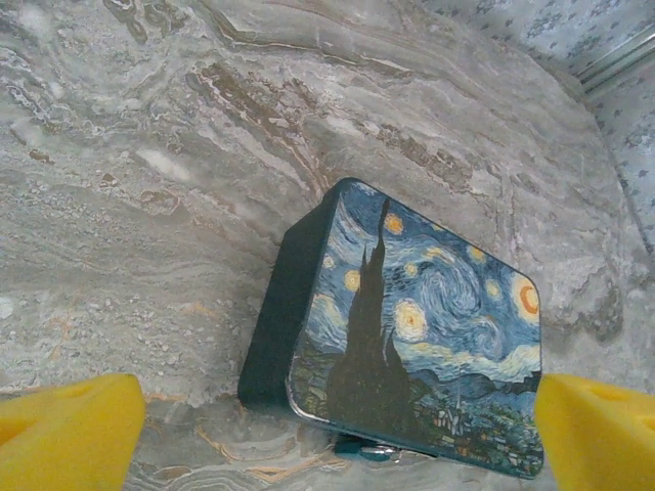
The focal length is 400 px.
[INFO] the starry-night box at (x=409, y=327) depth from viewpoint: 0.213m
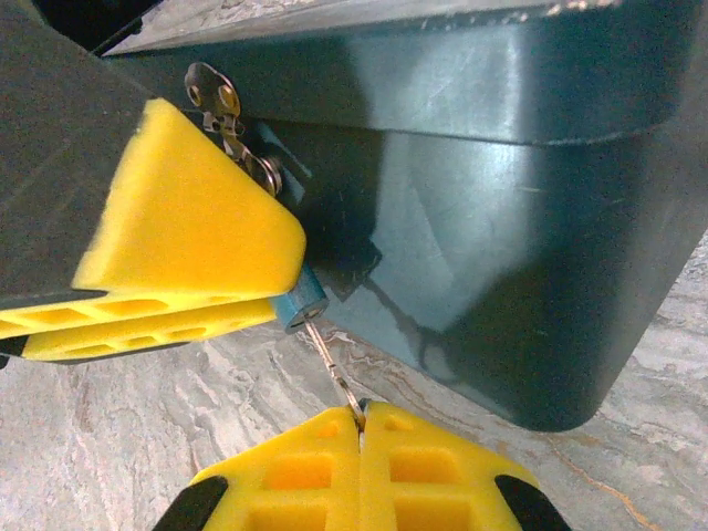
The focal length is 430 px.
[INFO] the dark starry-print box at (x=498, y=221) depth from viewpoint: 0.066m
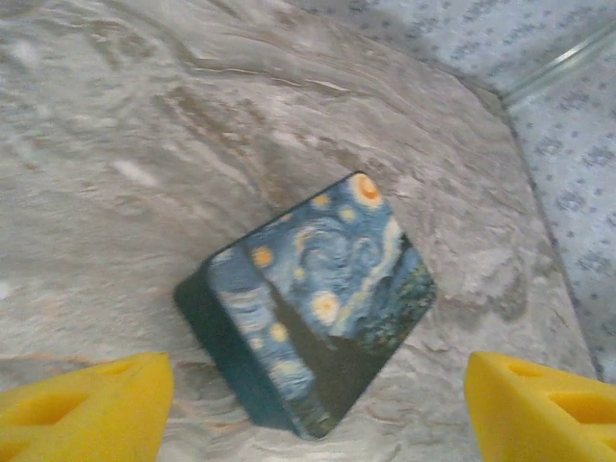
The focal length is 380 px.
[INFO] point (x=254, y=243) depth from viewpoint: 0.237m
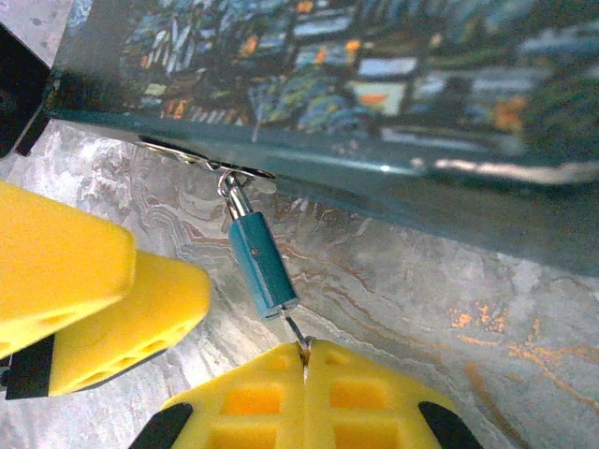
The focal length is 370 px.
[INFO] the padlock at (x=264, y=265) depth from viewpoint: 0.090m
